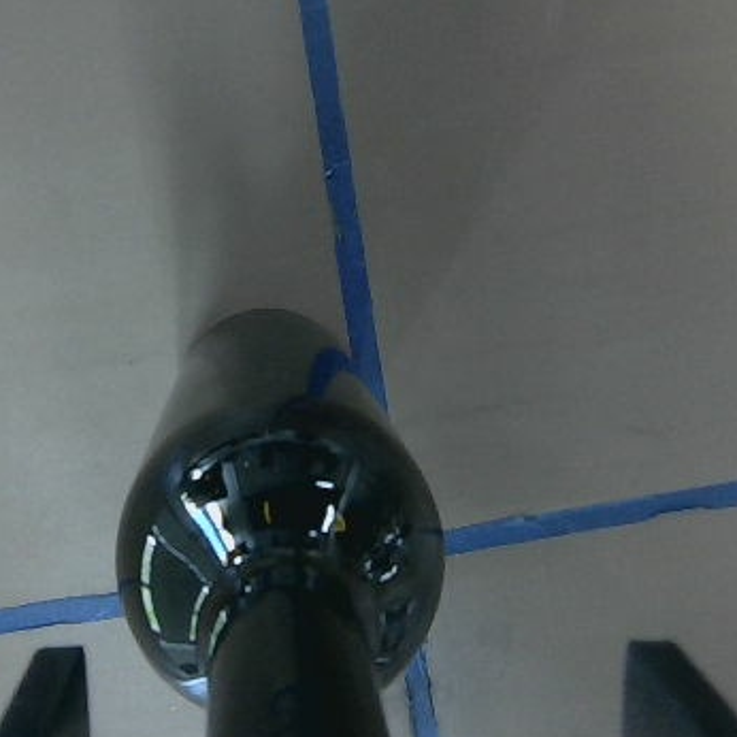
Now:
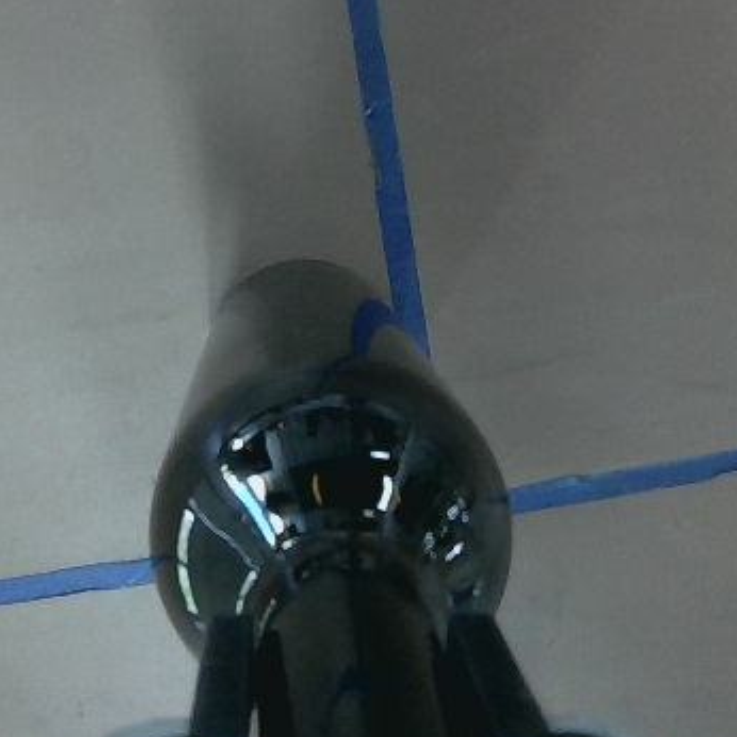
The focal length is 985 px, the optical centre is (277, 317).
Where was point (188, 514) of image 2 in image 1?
[150, 539]
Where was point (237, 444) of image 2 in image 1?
[196, 474]
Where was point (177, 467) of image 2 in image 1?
[141, 496]
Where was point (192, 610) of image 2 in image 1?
[155, 629]
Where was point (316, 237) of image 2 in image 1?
[279, 288]
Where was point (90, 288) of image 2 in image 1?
[66, 333]
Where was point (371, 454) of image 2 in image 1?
[317, 484]
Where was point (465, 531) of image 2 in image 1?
[400, 556]
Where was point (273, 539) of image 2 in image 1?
[225, 556]
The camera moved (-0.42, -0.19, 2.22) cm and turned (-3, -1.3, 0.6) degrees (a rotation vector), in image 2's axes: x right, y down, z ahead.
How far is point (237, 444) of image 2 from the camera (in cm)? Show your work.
In image 1: (196, 474)
Lens distortion: small
With the camera's turn undone = (196, 474) rotated by (3, 1.3, -0.6) degrees = (220, 422)
Shift in y = 422 - 444 = -22 px
Pixels from centre = 422 - 317 = 105 px
Depth = (focal length × move down - pixels from centre × move ahead) / shift = (985 × (-0.19) - 105 × 2.22) / (-22) = (-187.15 - 233.1) / (-22) = -420.25 / (-22) = 19.1 cm
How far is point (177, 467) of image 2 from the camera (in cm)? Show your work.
In image 1: (141, 496)
Lens distortion: small
With the camera's turn undone = (141, 496) rotated by (3, 1.3, -0.6) degrees = (166, 444)
Shift in y = 444 - 467 = -23 px
Pixels from centre = 444 - 317 = 127 px
Depth = (focal length × move down - pixels from centre × move ahead) / shift = (985 × (-0.19) - 127 × 2.22) / (-23) = (-187.15 - 281.94) / (-23) = -469.09 / (-23) = 20.4 cm
